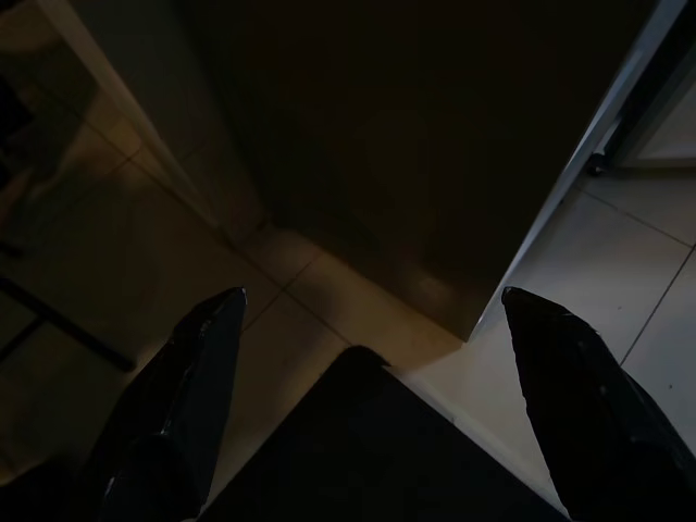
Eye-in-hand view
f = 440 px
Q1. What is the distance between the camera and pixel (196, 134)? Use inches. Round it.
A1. Depth: 31 in.

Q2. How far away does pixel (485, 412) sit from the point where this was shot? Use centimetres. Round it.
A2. 82 cm.

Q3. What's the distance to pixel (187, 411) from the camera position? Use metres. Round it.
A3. Depth: 0.07 m.

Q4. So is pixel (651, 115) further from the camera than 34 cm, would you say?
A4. Yep.

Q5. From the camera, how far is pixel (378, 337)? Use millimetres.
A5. It's roughly 908 mm from the lens.

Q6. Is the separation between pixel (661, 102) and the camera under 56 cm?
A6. Nope.

